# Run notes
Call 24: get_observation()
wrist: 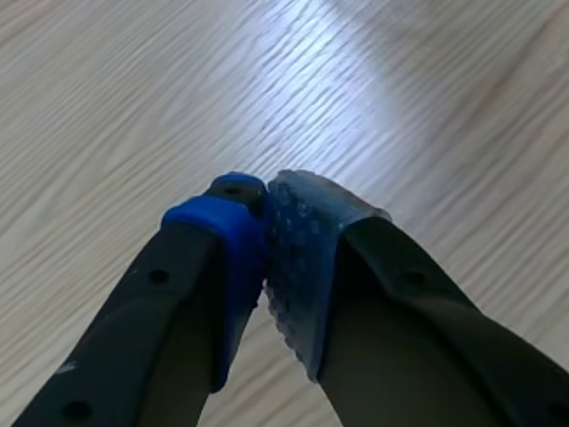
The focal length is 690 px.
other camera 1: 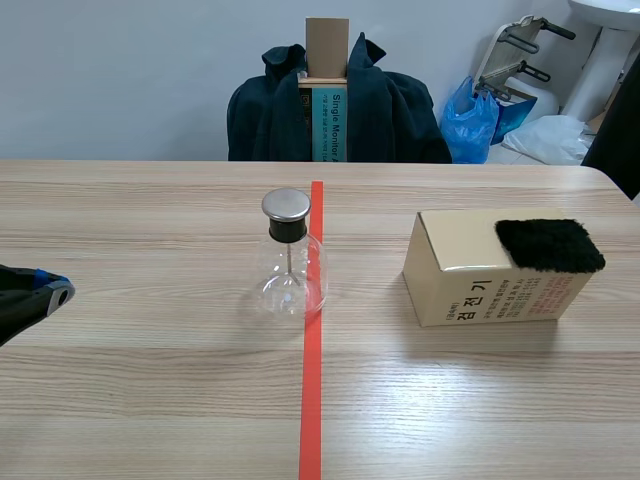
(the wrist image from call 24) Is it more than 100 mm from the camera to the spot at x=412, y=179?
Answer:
yes
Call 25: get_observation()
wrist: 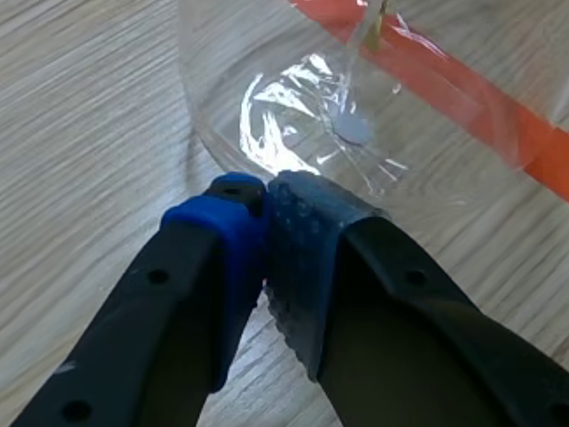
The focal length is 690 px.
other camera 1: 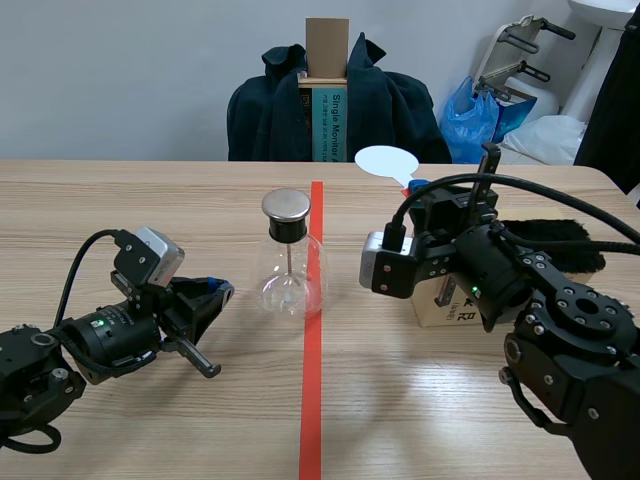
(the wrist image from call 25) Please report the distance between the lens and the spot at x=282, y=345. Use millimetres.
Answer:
160
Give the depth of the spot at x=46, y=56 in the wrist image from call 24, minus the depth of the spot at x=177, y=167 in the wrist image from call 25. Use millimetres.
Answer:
104
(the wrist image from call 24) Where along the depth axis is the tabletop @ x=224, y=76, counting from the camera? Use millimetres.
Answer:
281
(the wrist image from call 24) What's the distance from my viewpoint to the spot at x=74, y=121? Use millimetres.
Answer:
277
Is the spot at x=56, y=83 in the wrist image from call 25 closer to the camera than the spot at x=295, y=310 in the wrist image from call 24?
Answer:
no
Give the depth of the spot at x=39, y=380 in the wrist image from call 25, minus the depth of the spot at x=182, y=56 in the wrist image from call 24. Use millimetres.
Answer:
-133
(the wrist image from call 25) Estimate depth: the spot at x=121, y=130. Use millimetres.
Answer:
191
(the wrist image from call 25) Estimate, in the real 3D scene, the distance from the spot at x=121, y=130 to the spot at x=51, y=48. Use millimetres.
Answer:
42
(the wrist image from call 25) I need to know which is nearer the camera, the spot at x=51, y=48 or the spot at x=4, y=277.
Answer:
spot at x=4, y=277
